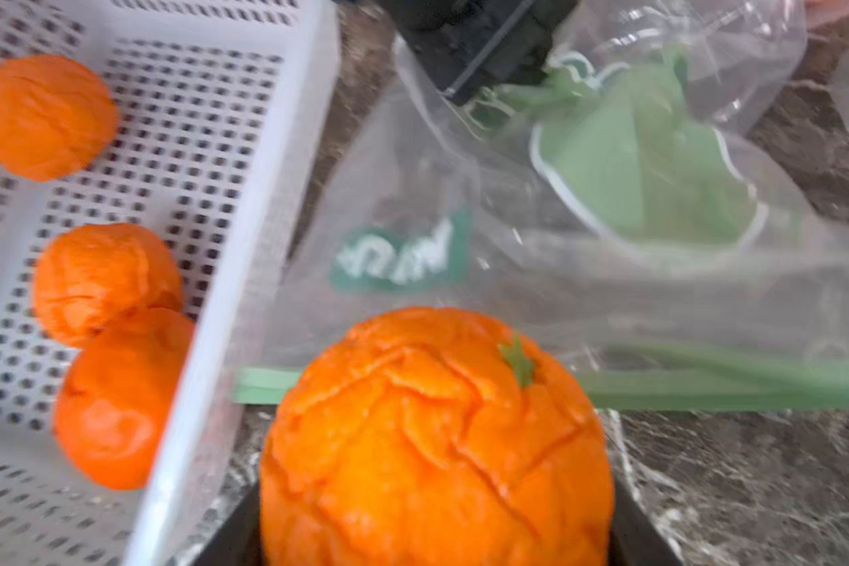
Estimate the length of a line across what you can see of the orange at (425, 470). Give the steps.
Actual size: about 5.6 cm
Endpoints: (260, 470), (610, 470)
Size in pixels = 610 - 260 = 350 px
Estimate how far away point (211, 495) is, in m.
0.24
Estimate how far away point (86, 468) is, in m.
0.20
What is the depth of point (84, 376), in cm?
20.5
